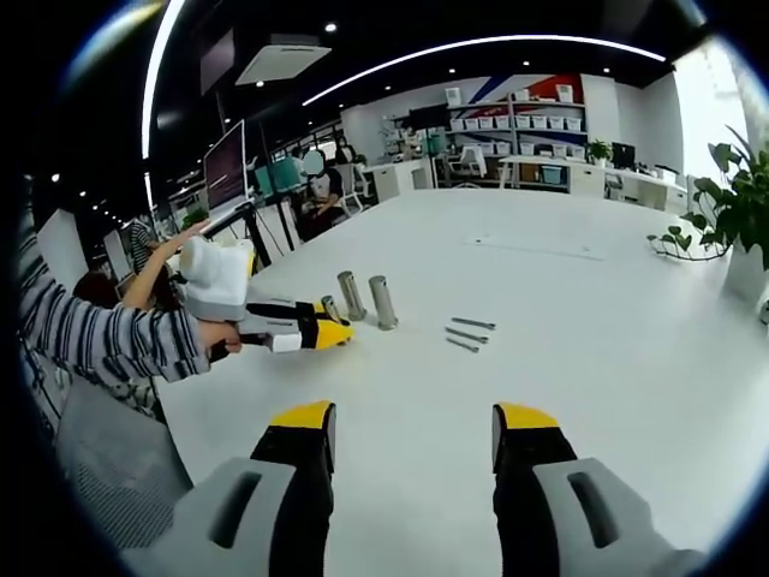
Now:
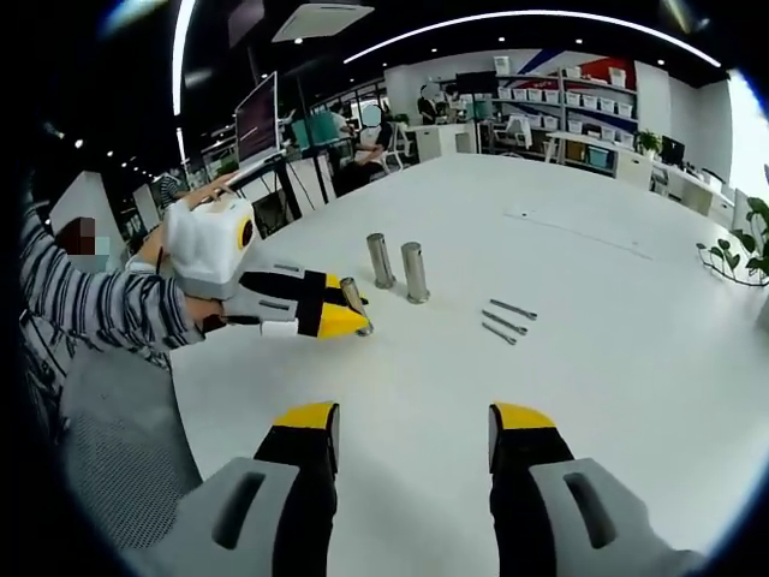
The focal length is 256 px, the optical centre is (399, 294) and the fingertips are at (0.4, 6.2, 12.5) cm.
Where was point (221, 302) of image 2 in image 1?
[235, 323]
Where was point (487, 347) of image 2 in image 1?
[453, 357]
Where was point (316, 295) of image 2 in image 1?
[310, 316]
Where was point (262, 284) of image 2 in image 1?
[265, 311]
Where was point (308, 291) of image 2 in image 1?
[303, 313]
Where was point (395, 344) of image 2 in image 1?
[373, 364]
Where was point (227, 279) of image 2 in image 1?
[242, 302]
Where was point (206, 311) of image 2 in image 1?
[217, 336]
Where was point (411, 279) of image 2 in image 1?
[380, 309]
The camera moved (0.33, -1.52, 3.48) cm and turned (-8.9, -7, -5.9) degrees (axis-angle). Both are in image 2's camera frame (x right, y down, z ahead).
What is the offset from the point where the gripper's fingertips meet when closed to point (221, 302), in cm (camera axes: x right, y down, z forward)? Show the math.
Match in image 1: (235, 323)
Lens distortion: too large to triangulate
Depth by eye ~ 16.8 cm
Right of the camera ~ -14.2 cm
Down from the camera ~ 0.6 cm
From the fingertips = (right, down, depth) - fingertips = (-14.2, 0.6, 16.8) - (0.4, 6.2, 12.5) = (-14.6, -5.6, 4.3) cm
Between the fingers? no
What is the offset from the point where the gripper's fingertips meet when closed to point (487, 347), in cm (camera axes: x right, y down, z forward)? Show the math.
Match in image 1: (453, 357)
Lens distortion: small
Corrected for the turn = (453, 357) rotated by (8.9, 7, 5.9) degrees = (480, 324)
Parallax in y = 324 - 347 = -23 px
Pixels from centre = 324 - 294 = 30 px
Depth = (focal length * move down - pixels from centre * move ahead) / parallax = (256 * (-1.52) - 30 * 3.48) / (-23) = (-389.12 - 104.4) / (-23) = -493.52 / (-23) = 21.5 cm
Right of the camera ~ 7.8 cm
Down from the camera ~ 4.7 cm
From the fingertips = (right, down, depth) - fingertips = (7.8, 4.7, 21.5) - (0.4, 6.2, 12.5) = (7.4, -1.5, 9.0) cm
Between the fingers? no
